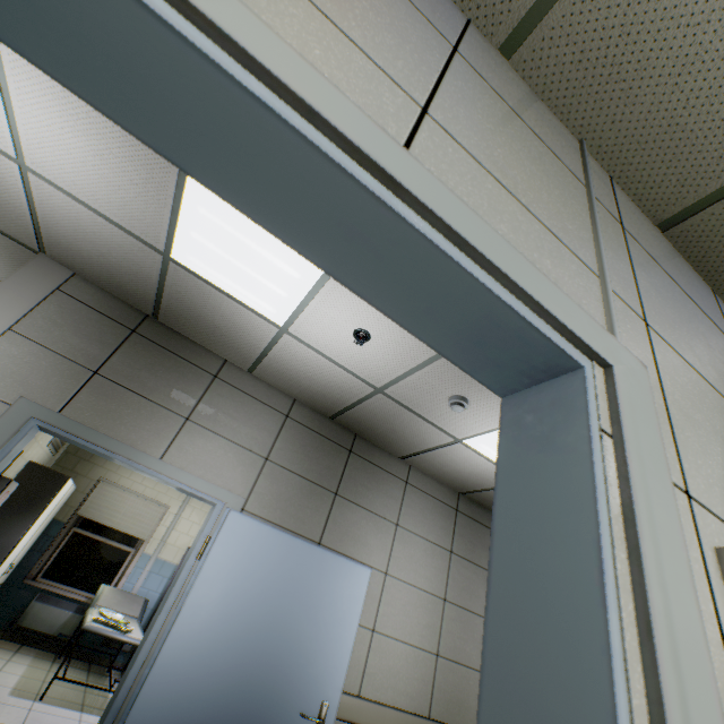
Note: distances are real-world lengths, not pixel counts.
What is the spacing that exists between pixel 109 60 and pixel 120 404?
3120mm

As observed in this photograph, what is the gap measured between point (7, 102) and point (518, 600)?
10.9ft

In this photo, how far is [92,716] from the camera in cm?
406

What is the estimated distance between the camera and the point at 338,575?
3.24m

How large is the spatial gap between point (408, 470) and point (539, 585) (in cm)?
392

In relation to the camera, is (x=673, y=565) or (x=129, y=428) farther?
(x=129, y=428)

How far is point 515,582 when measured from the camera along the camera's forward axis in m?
0.59

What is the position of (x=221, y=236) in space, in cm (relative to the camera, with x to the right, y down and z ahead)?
(-93, -82, 239)

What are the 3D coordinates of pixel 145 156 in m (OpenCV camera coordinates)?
(-1.24, -1.18, 2.08)

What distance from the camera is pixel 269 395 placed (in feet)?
12.4

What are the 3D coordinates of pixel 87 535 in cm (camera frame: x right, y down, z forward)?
(-487, 308, 643)

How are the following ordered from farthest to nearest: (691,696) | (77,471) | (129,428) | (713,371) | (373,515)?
1. (77,471)
2. (373,515)
3. (129,428)
4. (713,371)
5. (691,696)

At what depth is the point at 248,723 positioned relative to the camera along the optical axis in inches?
101

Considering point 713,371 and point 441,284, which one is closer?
point 441,284

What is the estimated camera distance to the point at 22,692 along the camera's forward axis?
4.01 m

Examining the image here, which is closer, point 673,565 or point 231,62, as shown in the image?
point 231,62

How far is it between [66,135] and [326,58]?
2.38 metres

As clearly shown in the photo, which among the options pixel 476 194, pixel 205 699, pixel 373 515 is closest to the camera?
pixel 476 194

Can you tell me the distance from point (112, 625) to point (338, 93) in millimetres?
6258

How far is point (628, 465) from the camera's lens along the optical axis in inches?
23.6

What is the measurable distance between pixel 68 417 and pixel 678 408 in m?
3.60

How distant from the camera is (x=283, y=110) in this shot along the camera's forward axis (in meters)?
0.51

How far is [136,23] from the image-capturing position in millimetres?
470
